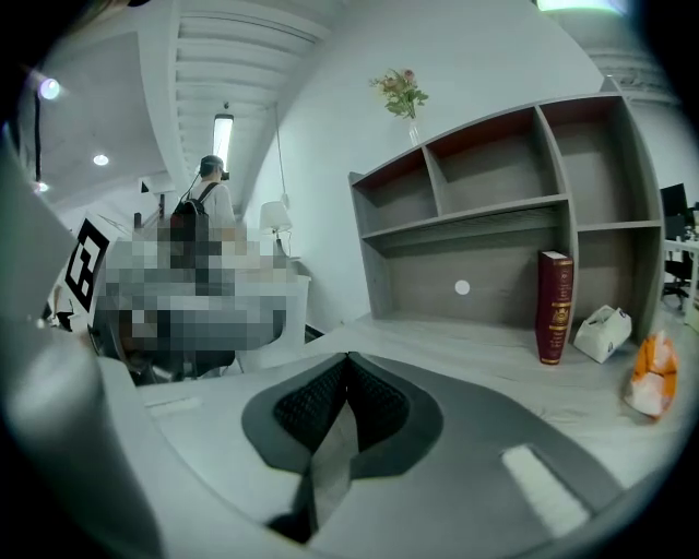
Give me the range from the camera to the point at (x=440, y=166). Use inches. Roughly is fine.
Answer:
17 in.
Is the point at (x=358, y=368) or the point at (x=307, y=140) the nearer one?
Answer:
The point at (x=358, y=368).
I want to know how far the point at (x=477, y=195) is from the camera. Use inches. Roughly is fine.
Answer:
16 in.
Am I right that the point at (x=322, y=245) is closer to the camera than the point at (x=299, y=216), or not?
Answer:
Yes.
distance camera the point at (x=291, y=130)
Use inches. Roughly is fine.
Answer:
46 in.
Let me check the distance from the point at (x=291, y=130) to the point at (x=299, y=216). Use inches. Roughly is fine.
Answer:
33 in.
